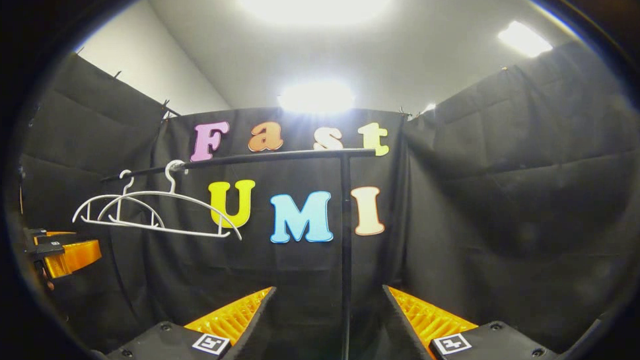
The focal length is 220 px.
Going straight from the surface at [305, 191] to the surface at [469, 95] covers 107.8 centimetres.
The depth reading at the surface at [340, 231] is 110.3 centimetres.
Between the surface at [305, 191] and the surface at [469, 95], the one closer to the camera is the surface at [469, 95].
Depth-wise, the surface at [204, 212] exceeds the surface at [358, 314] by 17.2 centimetres.
